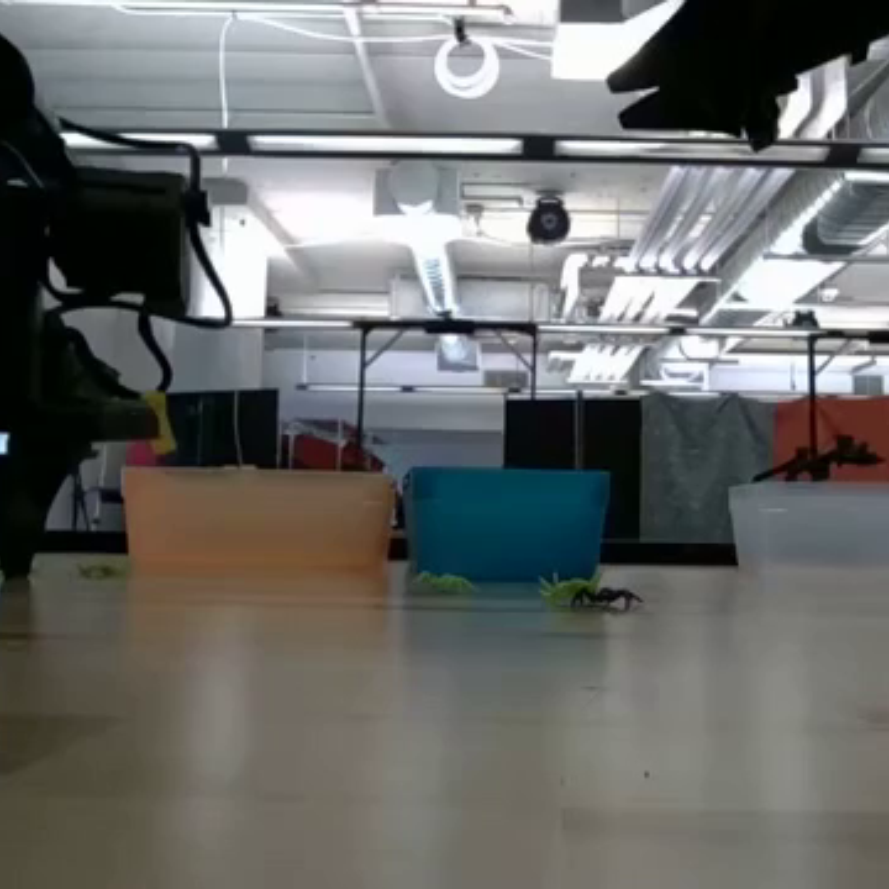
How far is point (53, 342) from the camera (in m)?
0.450
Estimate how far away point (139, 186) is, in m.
0.444
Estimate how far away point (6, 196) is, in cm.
41.2
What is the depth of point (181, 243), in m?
0.434
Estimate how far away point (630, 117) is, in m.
0.521
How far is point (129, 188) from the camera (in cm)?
44.2
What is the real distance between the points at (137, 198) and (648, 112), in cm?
31.3
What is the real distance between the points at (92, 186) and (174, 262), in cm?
6.2
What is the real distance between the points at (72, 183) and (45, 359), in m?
0.097
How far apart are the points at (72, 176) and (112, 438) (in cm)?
14.5
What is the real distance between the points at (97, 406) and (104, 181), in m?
0.136
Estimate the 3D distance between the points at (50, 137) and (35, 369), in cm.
12.0
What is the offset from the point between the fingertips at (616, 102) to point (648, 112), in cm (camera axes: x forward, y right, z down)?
1.5, 2.3, 0.0
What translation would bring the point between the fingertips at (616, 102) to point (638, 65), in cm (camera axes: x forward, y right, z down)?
-3.3, 0.8, -0.8
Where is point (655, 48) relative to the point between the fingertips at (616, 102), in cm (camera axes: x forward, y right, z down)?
-3.9, 1.7, -1.5
